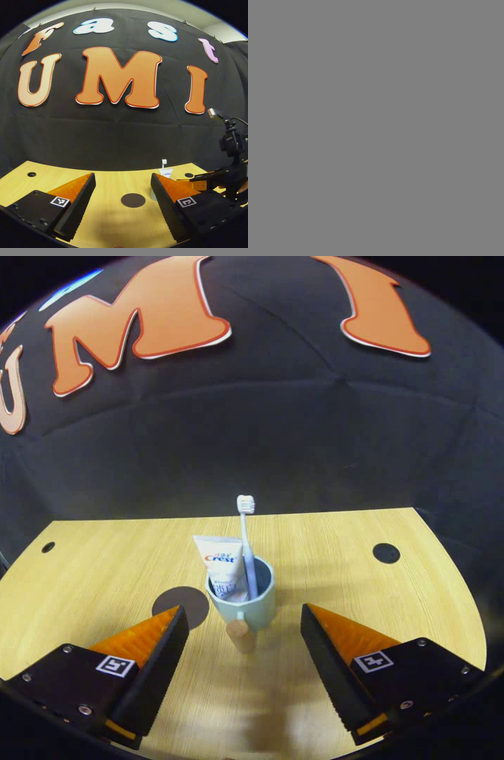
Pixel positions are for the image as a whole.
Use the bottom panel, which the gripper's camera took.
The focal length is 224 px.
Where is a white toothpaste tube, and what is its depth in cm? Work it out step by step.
Position in the image: (222, 564)
Edge pixels: (206, 568), (243, 564)
Size in the image = √((243 − 206)² + (568 − 564)²) = 37 px
True size ≈ 3.5 cm
Distance from the camera = focal length × true size / size in the image = 224 × 3.5 / 37 = 21.2 cm
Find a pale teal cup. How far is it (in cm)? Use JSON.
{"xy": [250, 610], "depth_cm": 22.2}
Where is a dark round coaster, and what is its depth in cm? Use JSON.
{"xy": [182, 594], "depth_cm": 34.5}
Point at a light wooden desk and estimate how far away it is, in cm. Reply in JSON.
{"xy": [104, 585], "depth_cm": 37.2}
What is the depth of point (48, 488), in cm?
48.9
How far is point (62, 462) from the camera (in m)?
0.44
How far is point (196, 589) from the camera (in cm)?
35.0
